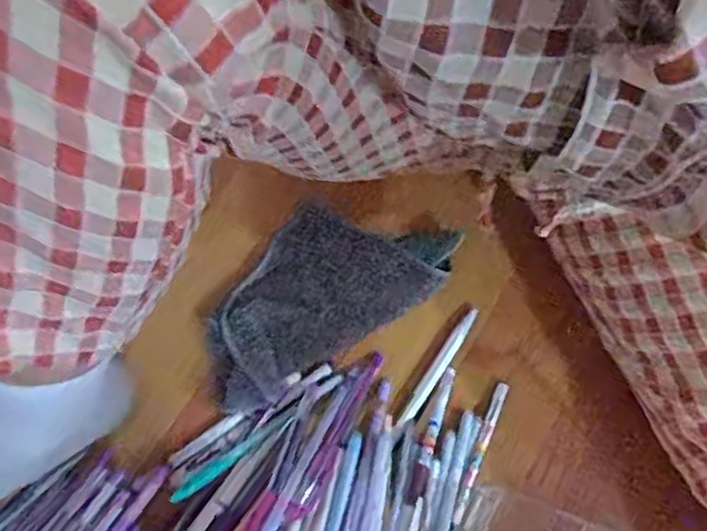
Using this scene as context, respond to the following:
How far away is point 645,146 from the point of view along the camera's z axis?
22.7 cm

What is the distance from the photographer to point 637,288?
440mm

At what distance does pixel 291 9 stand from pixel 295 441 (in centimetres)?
33.2

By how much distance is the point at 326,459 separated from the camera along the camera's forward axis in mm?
445

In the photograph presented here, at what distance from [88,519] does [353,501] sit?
176 millimetres

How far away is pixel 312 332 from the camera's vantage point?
1.650 ft

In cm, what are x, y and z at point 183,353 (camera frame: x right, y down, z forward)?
(-12.8, 6.6, 49.2)

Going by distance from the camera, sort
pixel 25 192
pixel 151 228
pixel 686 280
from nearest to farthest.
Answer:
pixel 25 192 < pixel 151 228 < pixel 686 280

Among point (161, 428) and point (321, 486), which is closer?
point (321, 486)

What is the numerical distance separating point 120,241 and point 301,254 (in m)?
0.299

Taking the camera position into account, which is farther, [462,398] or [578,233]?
[462,398]

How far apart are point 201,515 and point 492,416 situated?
0.221 metres

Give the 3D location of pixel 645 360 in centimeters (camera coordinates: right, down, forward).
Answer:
(20.0, 6.5, 44.9)

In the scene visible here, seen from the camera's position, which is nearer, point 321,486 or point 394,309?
point 321,486

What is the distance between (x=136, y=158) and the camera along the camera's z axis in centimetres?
20.2

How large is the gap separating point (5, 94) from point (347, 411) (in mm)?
357

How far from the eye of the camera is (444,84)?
220 mm

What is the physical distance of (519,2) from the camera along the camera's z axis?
193 mm

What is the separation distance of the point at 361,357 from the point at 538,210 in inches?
6.92

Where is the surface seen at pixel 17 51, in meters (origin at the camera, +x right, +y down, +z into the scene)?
(-0.080, -0.051, 0.157)

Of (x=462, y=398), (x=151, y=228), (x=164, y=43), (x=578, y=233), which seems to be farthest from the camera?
(x=462, y=398)

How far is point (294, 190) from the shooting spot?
0.541 m

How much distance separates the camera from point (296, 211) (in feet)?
1.781
